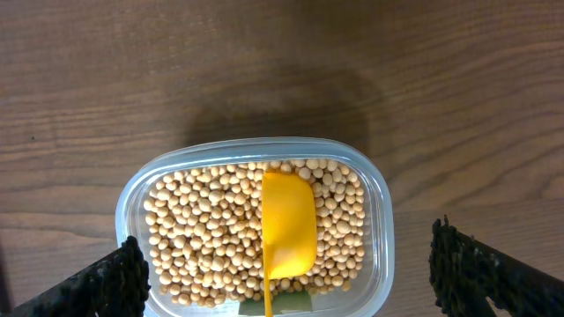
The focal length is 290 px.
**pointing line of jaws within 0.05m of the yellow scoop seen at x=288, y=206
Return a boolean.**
true

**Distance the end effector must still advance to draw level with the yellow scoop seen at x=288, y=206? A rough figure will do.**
7cm

